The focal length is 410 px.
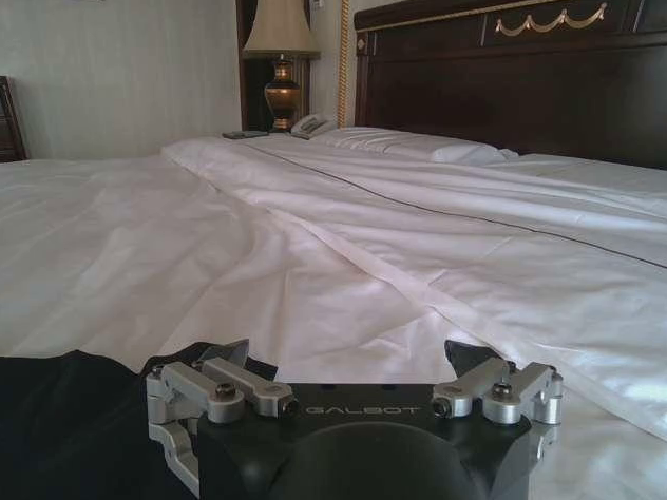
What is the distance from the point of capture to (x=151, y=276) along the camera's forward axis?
52.6 centimetres

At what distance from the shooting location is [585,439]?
0.944 ft

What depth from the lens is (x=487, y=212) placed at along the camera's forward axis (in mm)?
624

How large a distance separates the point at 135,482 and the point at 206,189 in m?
0.766

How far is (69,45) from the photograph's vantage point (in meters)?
2.713

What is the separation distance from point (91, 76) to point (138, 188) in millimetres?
2547

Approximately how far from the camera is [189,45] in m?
3.094

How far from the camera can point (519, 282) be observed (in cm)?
42.0

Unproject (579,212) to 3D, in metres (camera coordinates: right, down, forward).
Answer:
(0.331, -0.050, 0.555)

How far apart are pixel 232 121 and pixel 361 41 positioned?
5.989 ft

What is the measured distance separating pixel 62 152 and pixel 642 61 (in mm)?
3254

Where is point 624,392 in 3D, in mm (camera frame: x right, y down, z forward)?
(213, 105, 302)

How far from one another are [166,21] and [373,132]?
221.4 centimetres

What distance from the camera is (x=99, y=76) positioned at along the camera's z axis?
9.364 feet

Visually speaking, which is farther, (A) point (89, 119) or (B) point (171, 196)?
(A) point (89, 119)

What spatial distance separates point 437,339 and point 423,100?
147.9cm

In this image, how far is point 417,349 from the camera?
1.318ft

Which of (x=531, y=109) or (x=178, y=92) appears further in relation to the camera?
(x=178, y=92)

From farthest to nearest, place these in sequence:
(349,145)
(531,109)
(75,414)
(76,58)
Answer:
1. (76,58)
2. (349,145)
3. (531,109)
4. (75,414)

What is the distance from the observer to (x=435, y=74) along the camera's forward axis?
63.52 inches

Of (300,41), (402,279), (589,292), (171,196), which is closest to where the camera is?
(589,292)

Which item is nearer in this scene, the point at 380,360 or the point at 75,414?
the point at 75,414

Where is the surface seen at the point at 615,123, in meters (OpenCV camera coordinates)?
(0.769, -0.344, 1.127)
